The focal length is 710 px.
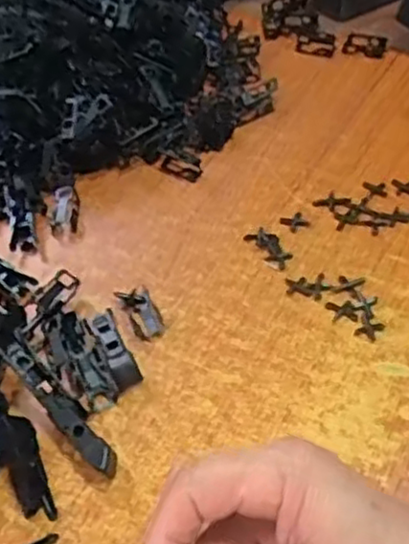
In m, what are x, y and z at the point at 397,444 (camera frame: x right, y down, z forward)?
(0.111, 0.100, 0.397)

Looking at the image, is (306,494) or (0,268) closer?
(306,494)

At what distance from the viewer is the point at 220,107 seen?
0.629m

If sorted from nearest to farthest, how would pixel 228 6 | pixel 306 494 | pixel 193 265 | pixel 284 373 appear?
1. pixel 306 494
2. pixel 284 373
3. pixel 193 265
4. pixel 228 6

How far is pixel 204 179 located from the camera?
585 millimetres

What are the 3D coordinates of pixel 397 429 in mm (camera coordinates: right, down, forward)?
(113, 92, 403)

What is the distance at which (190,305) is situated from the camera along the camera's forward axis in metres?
0.491

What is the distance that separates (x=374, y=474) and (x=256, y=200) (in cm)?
24.7

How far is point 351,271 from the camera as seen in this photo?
19.33 inches

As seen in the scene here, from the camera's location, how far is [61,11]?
25.72 inches

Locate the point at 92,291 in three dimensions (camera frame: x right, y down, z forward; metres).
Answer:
(-0.079, 0.014, 0.513)

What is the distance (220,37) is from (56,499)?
0.478 meters

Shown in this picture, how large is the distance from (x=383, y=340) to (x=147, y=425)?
0.519 feet

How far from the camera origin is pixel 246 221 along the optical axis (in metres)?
0.543

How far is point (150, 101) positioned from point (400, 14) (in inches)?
9.73

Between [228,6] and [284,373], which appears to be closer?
[284,373]

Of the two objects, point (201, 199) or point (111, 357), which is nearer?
point (111, 357)

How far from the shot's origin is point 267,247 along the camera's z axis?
0.516m

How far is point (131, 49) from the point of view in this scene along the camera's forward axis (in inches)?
25.15

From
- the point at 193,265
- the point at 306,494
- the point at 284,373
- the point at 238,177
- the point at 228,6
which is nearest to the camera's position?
the point at 306,494

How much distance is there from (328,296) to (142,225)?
16.4 centimetres

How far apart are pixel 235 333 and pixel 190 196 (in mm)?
149

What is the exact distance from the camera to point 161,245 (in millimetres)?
539
